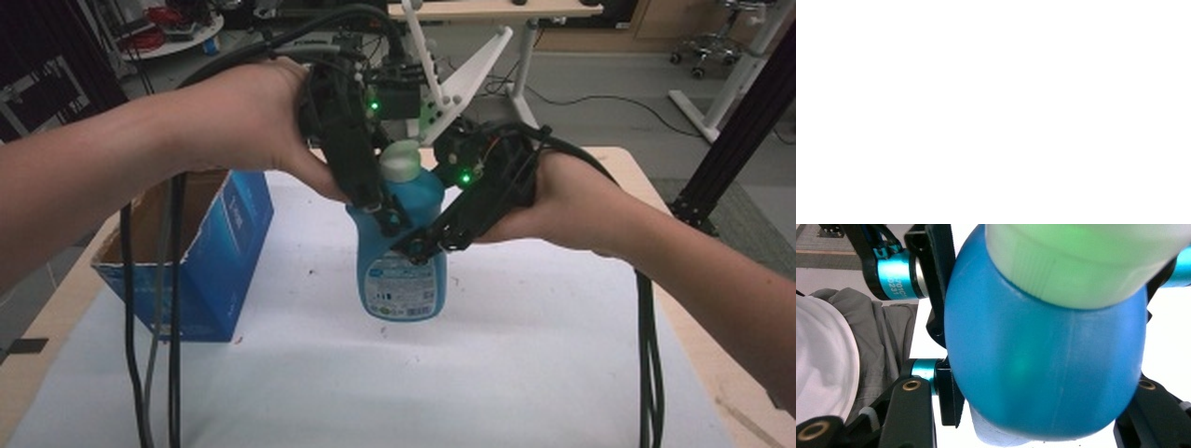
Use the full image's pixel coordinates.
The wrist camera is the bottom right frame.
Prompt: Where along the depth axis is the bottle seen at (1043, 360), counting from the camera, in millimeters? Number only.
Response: 50

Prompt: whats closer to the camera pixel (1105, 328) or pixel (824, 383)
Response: pixel (1105, 328)

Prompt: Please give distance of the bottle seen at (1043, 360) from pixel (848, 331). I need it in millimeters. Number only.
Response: 371

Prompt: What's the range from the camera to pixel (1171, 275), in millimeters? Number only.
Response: 79

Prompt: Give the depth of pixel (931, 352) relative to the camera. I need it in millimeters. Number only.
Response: 326

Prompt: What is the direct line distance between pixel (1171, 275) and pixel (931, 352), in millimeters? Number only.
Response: 303

